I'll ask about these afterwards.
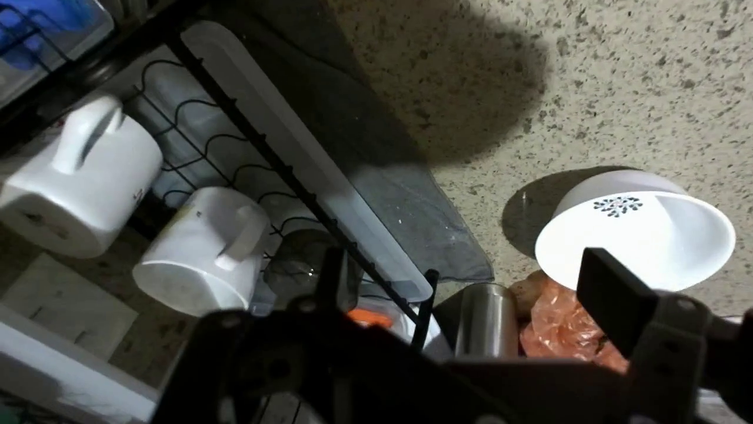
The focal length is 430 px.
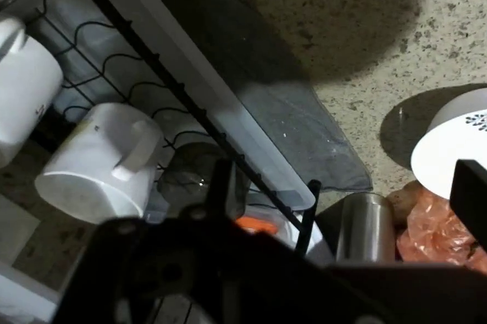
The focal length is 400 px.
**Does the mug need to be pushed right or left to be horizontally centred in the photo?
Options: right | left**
right

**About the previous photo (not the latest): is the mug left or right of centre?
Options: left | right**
left

